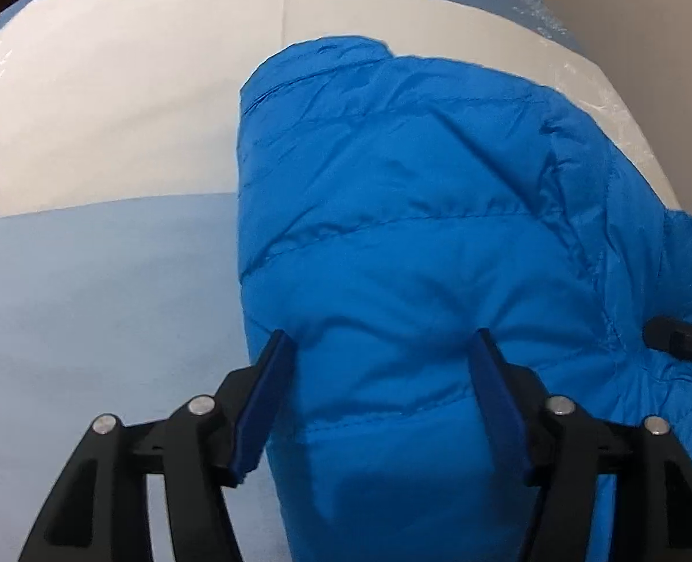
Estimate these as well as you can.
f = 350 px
Which is the far one, the surface at (439, 426) or the bed at (91, 133)?
bed at (91, 133)

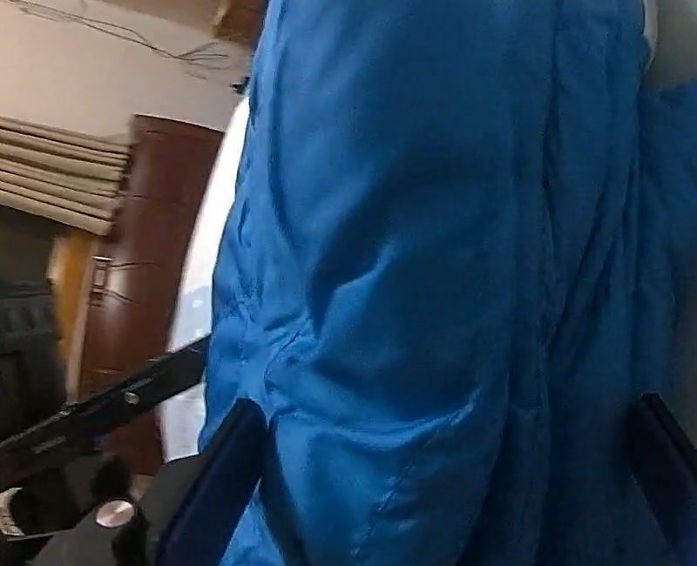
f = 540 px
Which is the far one, the surface at (65, 77) or the surface at (420, 129)?
surface at (65, 77)

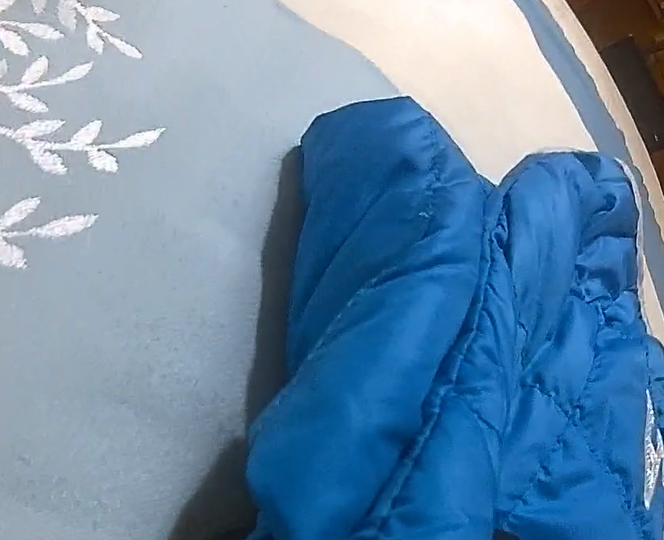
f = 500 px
Which is the far one, the surface at (621, 0) or the surface at (523, 26)?
surface at (621, 0)

